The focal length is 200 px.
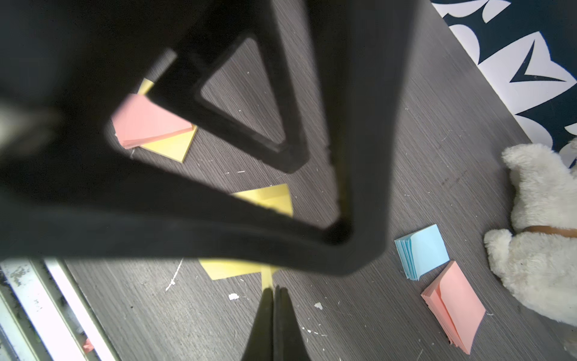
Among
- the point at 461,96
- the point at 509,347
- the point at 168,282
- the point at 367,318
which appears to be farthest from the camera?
the point at 461,96

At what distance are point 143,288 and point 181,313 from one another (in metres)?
0.05

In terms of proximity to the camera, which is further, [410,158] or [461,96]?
[461,96]

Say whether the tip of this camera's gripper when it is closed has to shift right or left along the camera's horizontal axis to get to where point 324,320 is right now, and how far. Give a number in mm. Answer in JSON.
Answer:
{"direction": "right", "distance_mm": 56}

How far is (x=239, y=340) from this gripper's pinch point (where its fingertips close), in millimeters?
177

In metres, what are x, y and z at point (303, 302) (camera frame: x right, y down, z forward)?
(0.031, 0.136, 0.245)

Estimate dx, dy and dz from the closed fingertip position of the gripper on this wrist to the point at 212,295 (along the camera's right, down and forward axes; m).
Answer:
(-0.074, 0.068, 0.133)

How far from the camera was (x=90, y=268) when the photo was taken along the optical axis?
8.27 inches

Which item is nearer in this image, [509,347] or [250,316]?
[250,316]

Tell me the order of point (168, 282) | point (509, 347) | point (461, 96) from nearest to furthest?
1. point (168, 282)
2. point (509, 347)
3. point (461, 96)

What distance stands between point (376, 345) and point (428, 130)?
0.31 m

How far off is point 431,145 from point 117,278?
0.47 metres

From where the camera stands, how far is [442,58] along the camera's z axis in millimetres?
380

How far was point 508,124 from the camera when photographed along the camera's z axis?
15.07 inches

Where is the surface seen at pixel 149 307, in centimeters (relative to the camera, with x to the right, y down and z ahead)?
(-13.6, 12.4, 21.4)

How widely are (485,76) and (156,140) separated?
0.59 metres

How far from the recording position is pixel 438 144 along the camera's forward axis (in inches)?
13.23

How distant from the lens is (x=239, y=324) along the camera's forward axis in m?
0.23

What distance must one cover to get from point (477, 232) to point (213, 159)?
1.363 feet

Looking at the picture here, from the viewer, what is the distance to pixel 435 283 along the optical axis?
0.905 feet

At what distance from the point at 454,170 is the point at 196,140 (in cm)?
40.2

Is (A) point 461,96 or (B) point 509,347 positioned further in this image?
(A) point 461,96

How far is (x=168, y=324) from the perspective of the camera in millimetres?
214

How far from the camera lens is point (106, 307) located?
0.21m

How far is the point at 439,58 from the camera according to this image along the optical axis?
378 millimetres

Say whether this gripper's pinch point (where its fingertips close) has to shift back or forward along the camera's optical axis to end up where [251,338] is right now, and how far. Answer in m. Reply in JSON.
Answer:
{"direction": "back", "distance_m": 0.030}

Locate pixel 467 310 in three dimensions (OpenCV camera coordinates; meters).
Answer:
(0.259, 0.163, 0.275)
